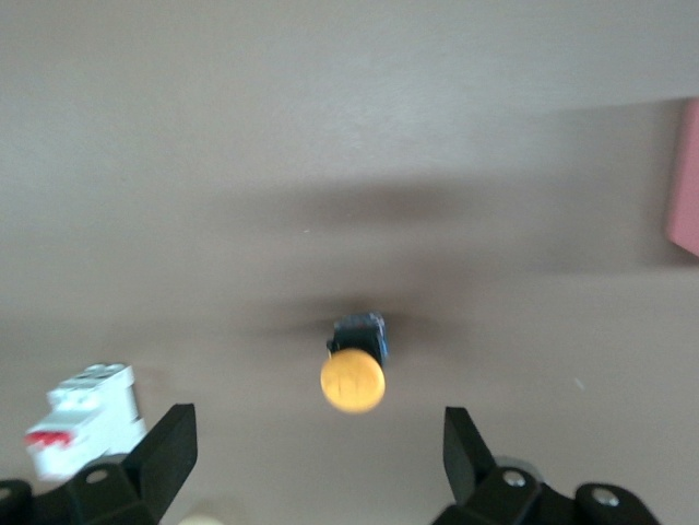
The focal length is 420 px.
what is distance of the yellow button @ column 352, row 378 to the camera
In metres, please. Approximately 0.255 m.
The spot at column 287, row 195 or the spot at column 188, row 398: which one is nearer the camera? The spot at column 287, row 195 is nearer the lens.
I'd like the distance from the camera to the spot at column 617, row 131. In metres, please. Looks like 0.277 m.
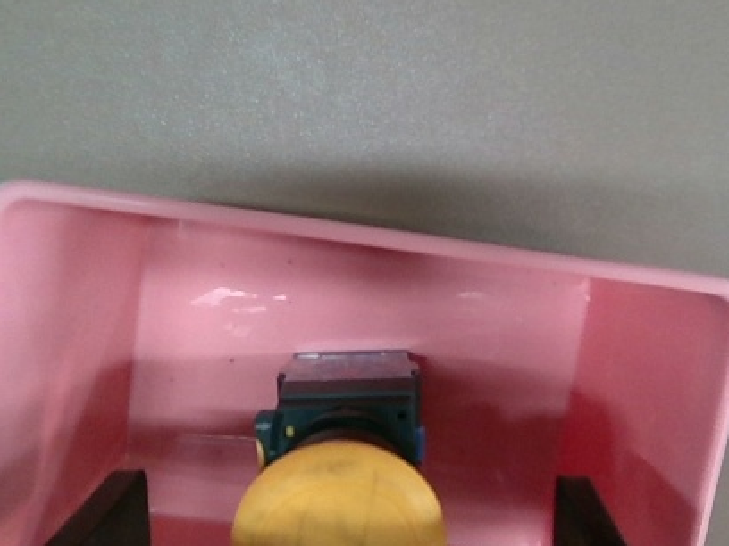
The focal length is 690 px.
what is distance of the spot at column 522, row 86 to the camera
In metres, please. Approximately 0.190 m.
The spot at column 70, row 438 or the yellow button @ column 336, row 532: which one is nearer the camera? The yellow button @ column 336, row 532 is nearer the lens.
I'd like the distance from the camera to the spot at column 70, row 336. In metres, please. Looks like 0.158 m.
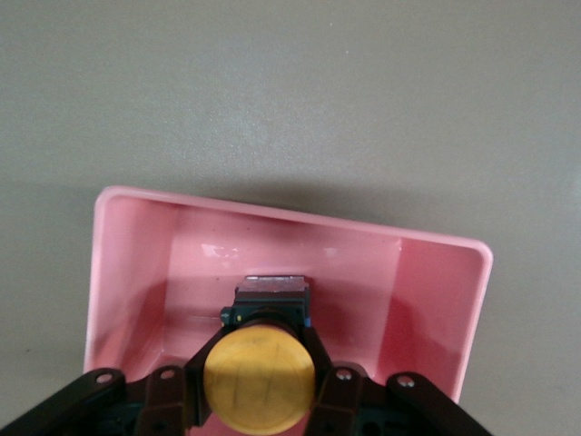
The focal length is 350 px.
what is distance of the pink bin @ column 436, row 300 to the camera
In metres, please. Approximately 0.160 m.
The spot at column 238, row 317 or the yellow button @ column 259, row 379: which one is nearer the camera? The yellow button @ column 259, row 379 is nearer the lens.
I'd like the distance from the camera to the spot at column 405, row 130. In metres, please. Looks like 0.193 m.
